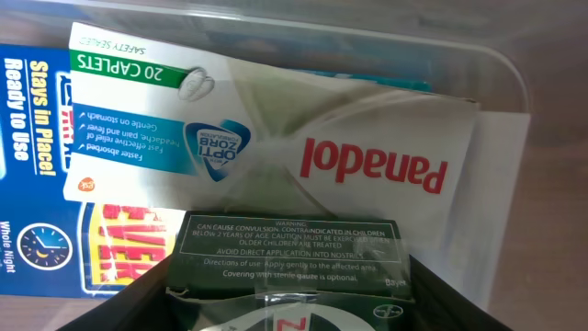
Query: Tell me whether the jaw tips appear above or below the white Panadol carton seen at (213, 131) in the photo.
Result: below
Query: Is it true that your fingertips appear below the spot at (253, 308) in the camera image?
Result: no
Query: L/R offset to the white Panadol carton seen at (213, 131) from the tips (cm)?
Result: 2.2 to the left
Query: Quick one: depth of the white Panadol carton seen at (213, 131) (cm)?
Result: 8.4
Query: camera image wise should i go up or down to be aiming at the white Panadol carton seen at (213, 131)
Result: up
